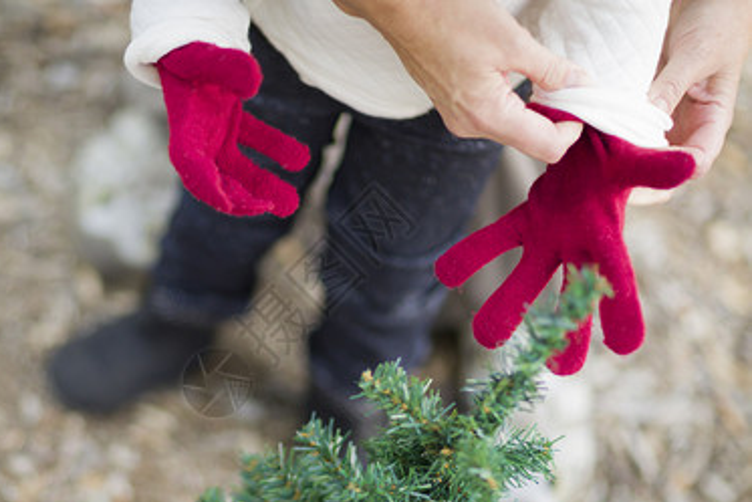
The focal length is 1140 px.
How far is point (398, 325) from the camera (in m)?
0.828
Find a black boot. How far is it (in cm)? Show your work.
Pixel: (121, 361)
Edges: (53, 386), (212, 331)
Apparent size = sqrt((212 - 53)^2 + (386 - 331)^2) = 168 px
Actual size ≈ 13.9 cm
Depth = focal length * actual size / apparent size = 1140 * 13.9 / 168 = 94.3 cm
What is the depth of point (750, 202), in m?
1.134
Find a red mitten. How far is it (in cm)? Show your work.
Pixel: (569, 238)
Edges: (488, 347), (638, 148)
Apparent size = sqrt((638 - 488)^2 + (347 - 148)^2) = 249 px
Actual size ≈ 13.1 cm
Depth = focal length * actual size / apparent size = 1140 * 13.1 / 249 = 60.0 cm
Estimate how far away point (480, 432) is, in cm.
54.2
